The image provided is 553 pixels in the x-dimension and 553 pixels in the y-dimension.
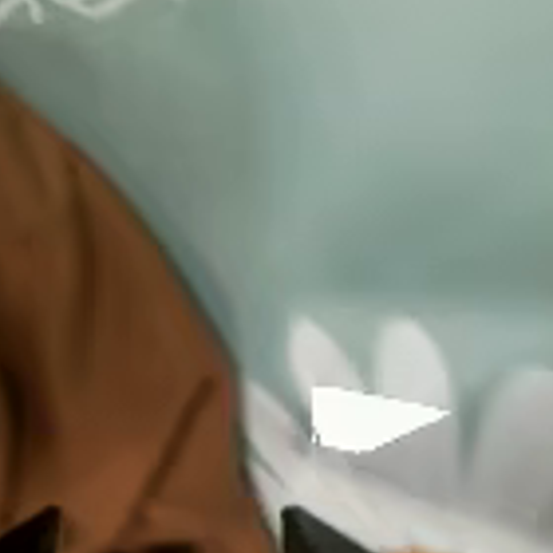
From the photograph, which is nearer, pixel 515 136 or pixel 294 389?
pixel 515 136

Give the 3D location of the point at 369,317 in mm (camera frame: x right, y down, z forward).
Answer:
(15, 7, 154)

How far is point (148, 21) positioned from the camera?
0.158 meters

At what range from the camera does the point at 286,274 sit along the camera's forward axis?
0.162m

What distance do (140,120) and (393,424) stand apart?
7.2 cm

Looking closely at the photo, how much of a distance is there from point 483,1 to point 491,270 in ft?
0.120

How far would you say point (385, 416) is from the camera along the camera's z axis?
0.161m

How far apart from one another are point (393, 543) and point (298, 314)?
0.048 meters

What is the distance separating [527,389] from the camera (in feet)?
0.458

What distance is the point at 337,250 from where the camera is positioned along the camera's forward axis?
0.152 metres

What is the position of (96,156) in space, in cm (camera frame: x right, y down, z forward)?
(-3.6, -2.4, 18.3)

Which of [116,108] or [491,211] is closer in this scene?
[491,211]

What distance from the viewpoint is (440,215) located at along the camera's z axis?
13.7 cm

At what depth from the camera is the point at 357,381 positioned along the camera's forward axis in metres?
0.161

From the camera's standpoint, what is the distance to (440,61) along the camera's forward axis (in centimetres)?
12.8

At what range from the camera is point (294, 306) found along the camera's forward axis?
16.3 centimetres

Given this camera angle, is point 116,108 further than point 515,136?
Yes

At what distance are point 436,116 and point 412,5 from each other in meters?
0.015

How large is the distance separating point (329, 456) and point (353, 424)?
0.011 meters

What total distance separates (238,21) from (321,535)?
0.096 m

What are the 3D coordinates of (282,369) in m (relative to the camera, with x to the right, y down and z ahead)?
(0.001, 0.018, 0.172)
